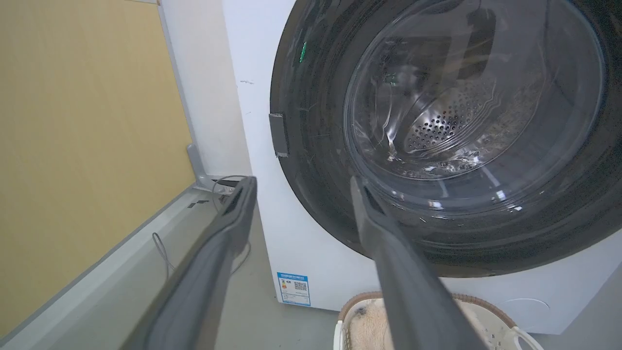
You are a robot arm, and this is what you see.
- viewer distance to the washing machine door near (462,131): 0.353 m
- distance from camera to point (87,125): 0.617 m
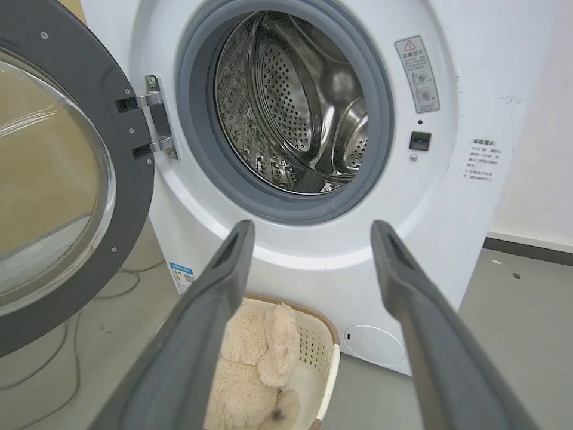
- viewer distance to point (178,49): 0.423 m
- distance from camera to point (181,97): 0.459 m
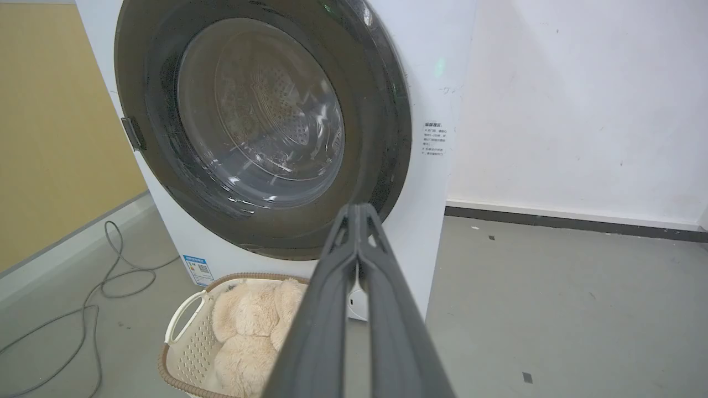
- viewer distance to point (184,43): 0.396 m
- distance from camera to point (276,81): 0.427 m
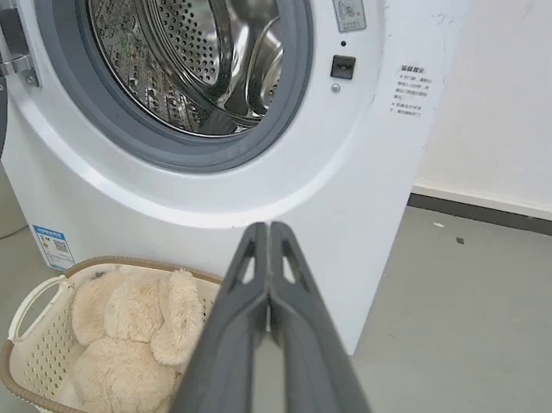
- viewer distance to point (307,104): 0.417 m
- distance from camera to point (362,368): 0.641 m
